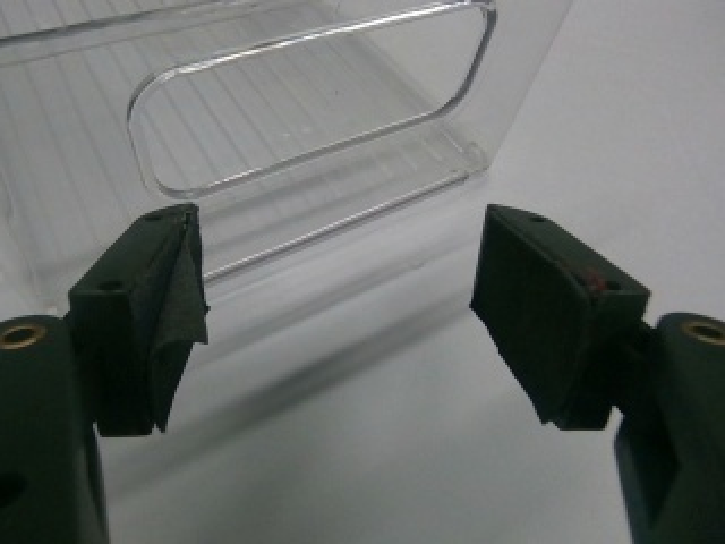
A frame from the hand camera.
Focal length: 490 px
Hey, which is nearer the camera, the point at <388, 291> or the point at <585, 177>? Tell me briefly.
The point at <388, 291>, by the look of it.
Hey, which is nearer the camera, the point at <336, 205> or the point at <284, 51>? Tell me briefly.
The point at <336, 205>, by the look of it.
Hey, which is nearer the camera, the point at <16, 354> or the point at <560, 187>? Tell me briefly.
The point at <16, 354>, by the look of it.
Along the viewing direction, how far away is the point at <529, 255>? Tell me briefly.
About 0.093 m from the camera.
